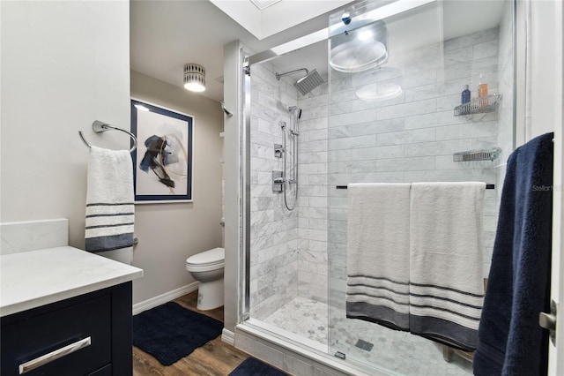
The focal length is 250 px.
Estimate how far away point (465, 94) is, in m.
1.608
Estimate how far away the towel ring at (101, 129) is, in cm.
121.7
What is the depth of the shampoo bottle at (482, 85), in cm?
158.9
